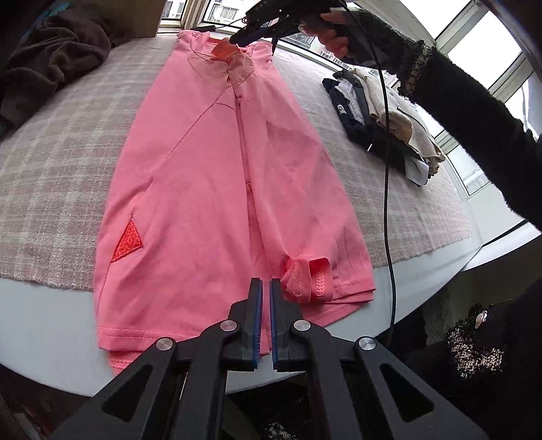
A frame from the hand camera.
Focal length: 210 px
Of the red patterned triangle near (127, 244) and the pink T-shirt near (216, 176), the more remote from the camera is the pink T-shirt.
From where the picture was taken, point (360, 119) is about 313 mm away.
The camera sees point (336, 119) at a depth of 352 mm.
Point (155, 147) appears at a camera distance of 166 mm.
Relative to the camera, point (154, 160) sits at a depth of 161 mm.
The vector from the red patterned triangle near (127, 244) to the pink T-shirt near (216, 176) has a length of 96 mm.
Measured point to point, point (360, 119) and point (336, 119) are 54 mm apart.
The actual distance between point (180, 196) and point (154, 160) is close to 48 mm.
